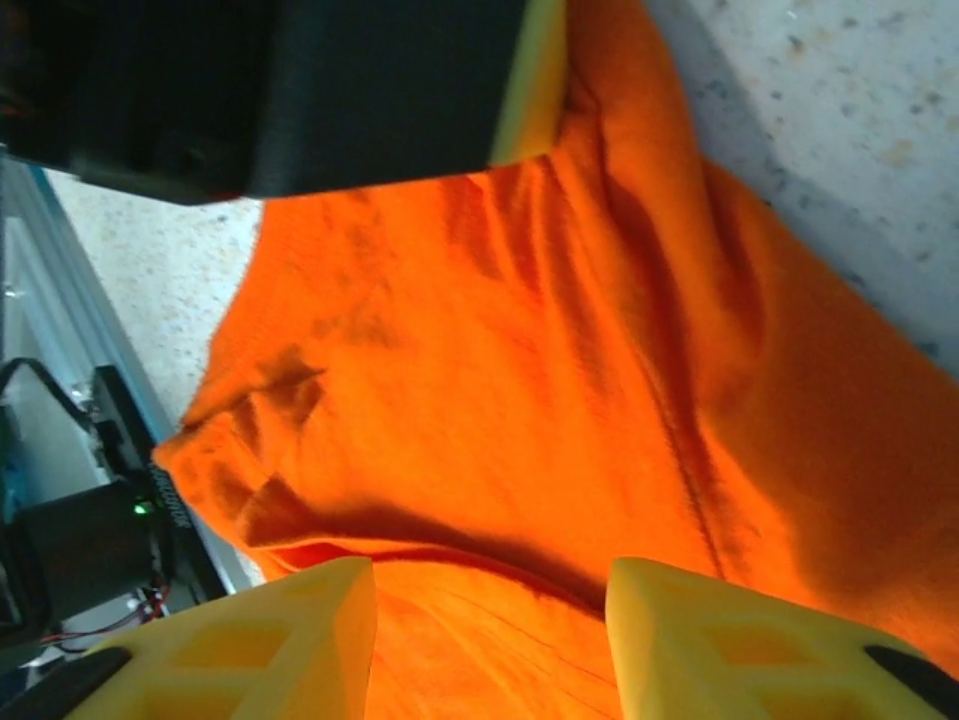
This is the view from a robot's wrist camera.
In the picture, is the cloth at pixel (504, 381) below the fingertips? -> no
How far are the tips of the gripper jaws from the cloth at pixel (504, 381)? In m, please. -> 0.057 meters
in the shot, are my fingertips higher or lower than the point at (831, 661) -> higher
